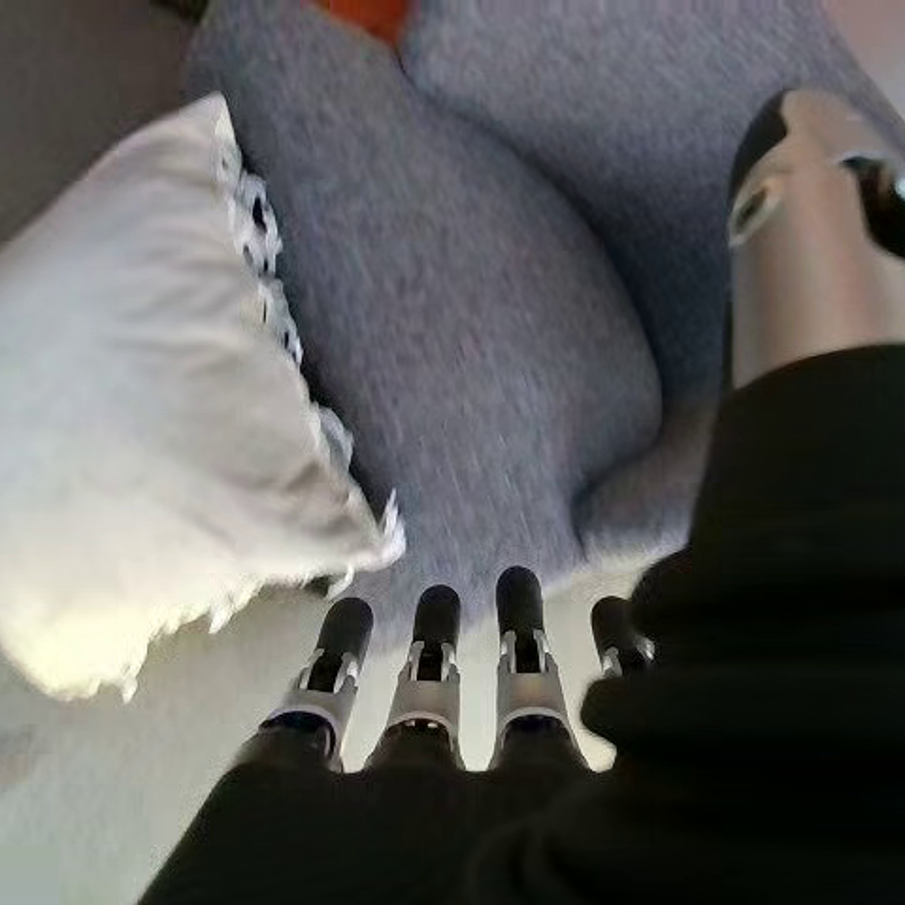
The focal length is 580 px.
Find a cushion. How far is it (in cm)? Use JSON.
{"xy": [134, 462], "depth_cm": 37.5}
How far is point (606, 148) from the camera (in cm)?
75.6
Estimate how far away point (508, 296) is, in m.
0.569
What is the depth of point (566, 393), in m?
0.586
